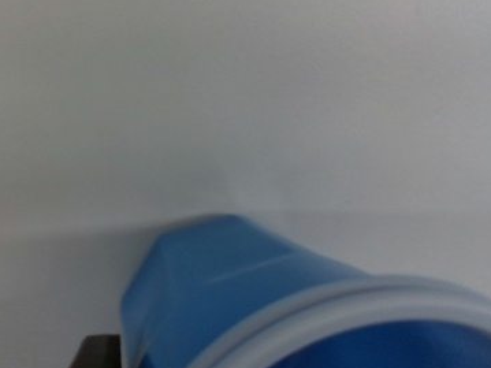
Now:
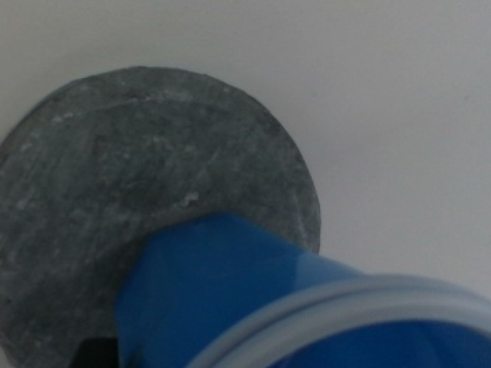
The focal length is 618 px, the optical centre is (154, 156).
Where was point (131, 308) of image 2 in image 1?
moved
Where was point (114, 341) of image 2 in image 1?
on the gripper
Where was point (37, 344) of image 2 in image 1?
out of view
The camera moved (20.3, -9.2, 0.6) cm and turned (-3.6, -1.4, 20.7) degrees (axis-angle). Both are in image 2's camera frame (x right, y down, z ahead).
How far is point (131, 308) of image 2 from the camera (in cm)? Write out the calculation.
Same point in image 1: it moved, so can't triangulate
Estimated depth ≈ 13.8 cm
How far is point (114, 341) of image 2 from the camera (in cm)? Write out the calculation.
Same point in image 1: it moves with the camera, so can't triangulate
Estimated depth ≈ 11.1 cm
